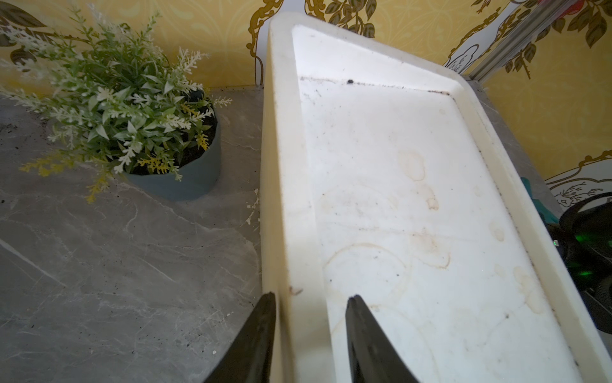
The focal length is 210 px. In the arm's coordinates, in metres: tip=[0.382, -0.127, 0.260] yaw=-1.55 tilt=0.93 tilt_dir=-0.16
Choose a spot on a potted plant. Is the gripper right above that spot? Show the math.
Potted plant: at (132, 109)
Going straight down, the gripper lands at: (308, 306)
Gap right in the image ≈ -0.142 m
Gap up in the image ≈ 0.143 m
Image right, in the arm's axes = (cos(yaw), sin(yaw)) = (cos(-1.55), sin(-1.55)) = (0.021, -1.000)
Image up, in the arm's axes = (-sin(yaw), cos(yaw)) = (1.000, 0.021)
Move = gap right × image right + gap up × image up = -0.142 × (0.021, -1.000) + 0.143 × (1.000, 0.021) = (0.140, 0.145) m
Goal = tip + move = (0.382, -0.127) + (0.140, 0.145) = (0.522, 0.018) m
Length of the move = √(0.140² + 0.145²) = 0.202 m
Lined up (within 0.02 m)? 0.202 ≥ 0.02, so no
